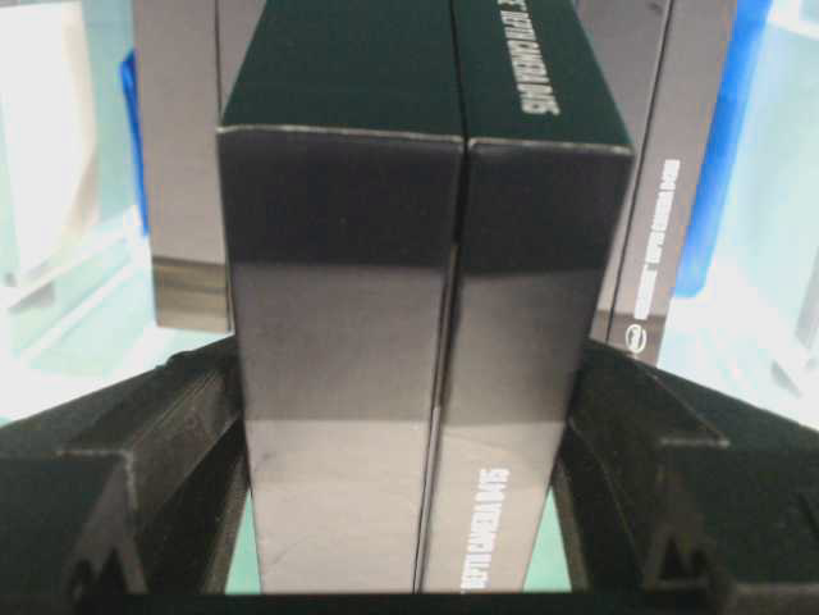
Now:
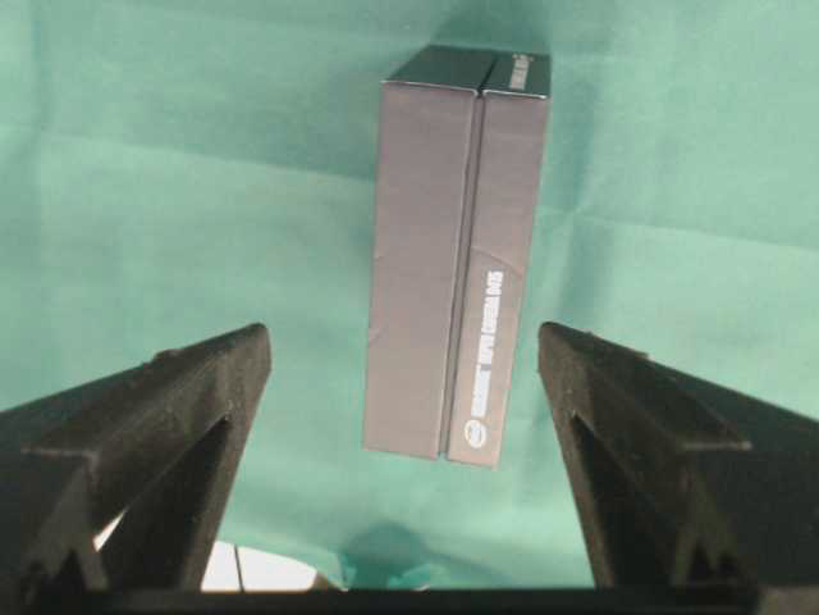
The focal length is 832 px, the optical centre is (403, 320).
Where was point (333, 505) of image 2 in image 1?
out of view
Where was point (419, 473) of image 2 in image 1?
out of view
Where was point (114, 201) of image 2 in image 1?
hidden
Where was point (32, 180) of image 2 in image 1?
hidden
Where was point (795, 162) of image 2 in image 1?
hidden
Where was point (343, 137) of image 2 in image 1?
hidden
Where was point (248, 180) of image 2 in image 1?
hidden
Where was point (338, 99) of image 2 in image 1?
hidden
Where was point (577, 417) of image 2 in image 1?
on the gripper
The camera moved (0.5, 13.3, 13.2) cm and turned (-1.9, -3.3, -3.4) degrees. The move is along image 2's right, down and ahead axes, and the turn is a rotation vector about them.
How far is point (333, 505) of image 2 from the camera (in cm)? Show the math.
Same point in image 1: out of view, so can't triangulate
Depth by eye ≈ 43.5 cm
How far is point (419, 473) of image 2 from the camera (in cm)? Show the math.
Same point in image 1: out of view, so can't triangulate
Depth by eye ≈ 42.0 cm
